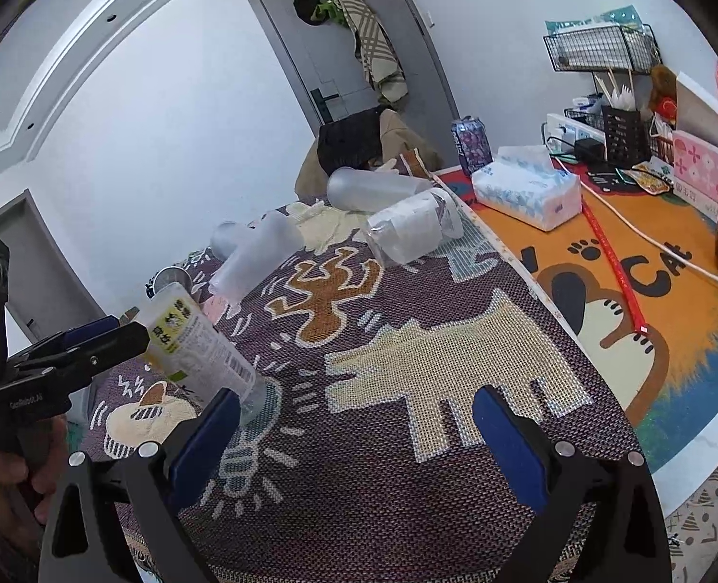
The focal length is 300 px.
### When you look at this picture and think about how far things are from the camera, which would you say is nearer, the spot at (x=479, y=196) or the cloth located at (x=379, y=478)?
The cloth located at (x=379, y=478)

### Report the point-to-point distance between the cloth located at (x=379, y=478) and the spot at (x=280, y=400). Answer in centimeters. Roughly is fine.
12cm

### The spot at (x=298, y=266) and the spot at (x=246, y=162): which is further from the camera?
The spot at (x=246, y=162)

